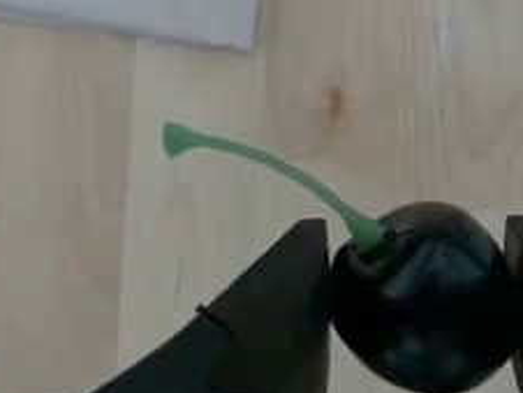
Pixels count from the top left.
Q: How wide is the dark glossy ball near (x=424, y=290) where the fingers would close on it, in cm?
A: roughly 2.3 cm
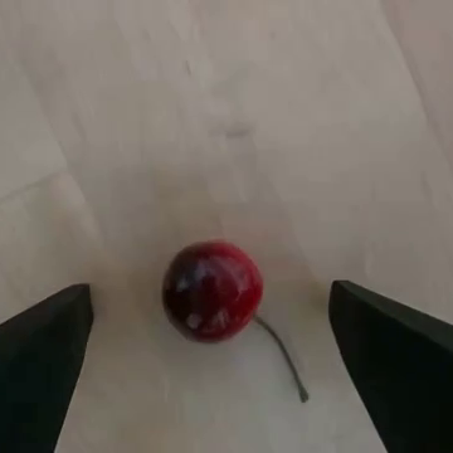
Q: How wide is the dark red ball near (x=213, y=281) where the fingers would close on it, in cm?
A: roughly 2.2 cm
